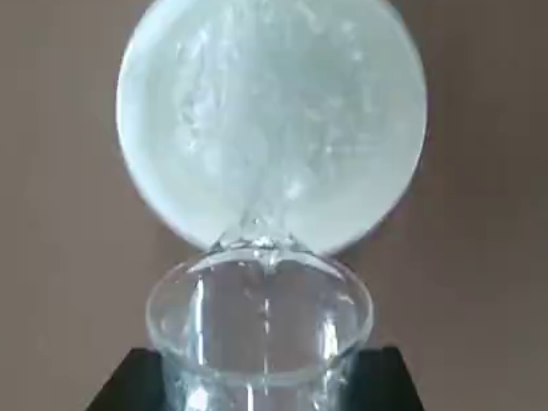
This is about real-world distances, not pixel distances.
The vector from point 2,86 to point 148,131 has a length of eighty-one millimetres.
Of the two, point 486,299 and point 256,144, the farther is point 486,299.
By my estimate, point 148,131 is two hundred ten millimetres from the camera.
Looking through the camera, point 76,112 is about two hundred forty-one millimetres away.
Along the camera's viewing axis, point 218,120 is two hundred fourteen millimetres out.
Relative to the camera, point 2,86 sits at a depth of two hundred thirty-seven millimetres.
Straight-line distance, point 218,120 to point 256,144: nineteen millimetres.
